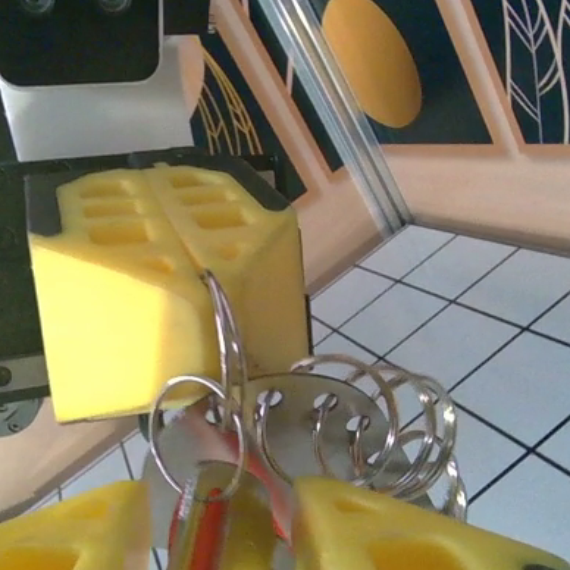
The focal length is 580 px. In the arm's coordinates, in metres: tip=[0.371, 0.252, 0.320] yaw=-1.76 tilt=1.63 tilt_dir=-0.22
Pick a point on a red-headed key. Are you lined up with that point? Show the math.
Red-headed key: at (212, 544)
Spot straight below the gripper: (221, 508)
Offset right in the picture: about -0.001 m
Offset up in the picture: about -0.006 m
Picture right, in the arm's axes = (cos(yaw), sin(yaw)) = (cos(-1.76), sin(-1.76)) = (-0.188, -0.982)
Picture up, in the arm's axes = (-sin(yaw), cos(yaw)) = (0.982, -0.188)
Move = offset right * picture right + offset up * picture up = -0.001 * (-0.188, -0.982) + (-0.006) * (0.982, -0.188) = (-0.006, 0.002) m
Goal = tip + move = (0.371, 0.252) + (-0.006, 0.002) = (0.365, 0.254) m
Distance to move = sqrt((-0.006)^2 + 0.002^2) = 0.006 m
Lined up (within 0.02 m)? 0.006 < 0.02, so yes
